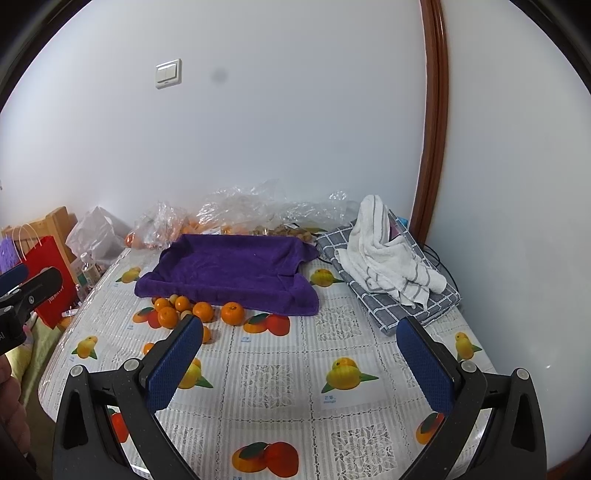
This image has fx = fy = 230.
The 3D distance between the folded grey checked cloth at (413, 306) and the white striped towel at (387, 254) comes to 114 millimeters.
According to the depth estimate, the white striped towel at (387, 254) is 424 millimeters from the camera.
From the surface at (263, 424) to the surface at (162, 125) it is 769 millimeters.
